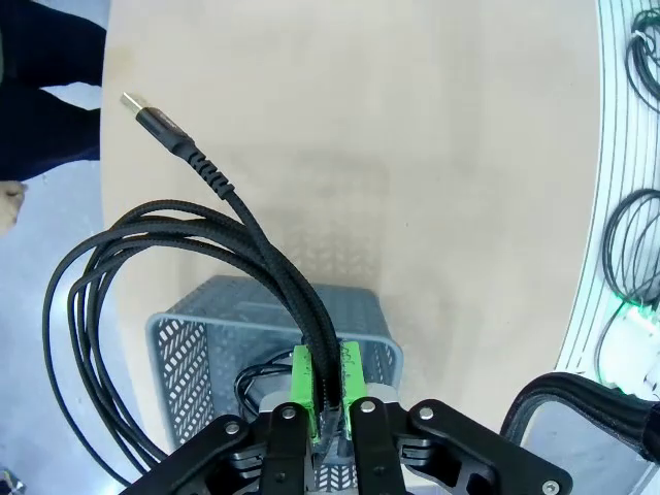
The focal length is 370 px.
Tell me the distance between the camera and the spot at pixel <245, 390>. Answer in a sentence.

The spot at pixel <245, 390> appears at a camera distance of 44.2cm.

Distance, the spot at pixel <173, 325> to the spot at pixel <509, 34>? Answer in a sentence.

The real-world distance between the spot at pixel <173, 325> and the spot at pixel <509, 34> is approximately 46.8cm.

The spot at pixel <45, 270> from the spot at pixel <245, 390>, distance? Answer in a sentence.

A straight line from the spot at pixel <45, 270> to the spot at pixel <245, 390> would be 149.4cm long.

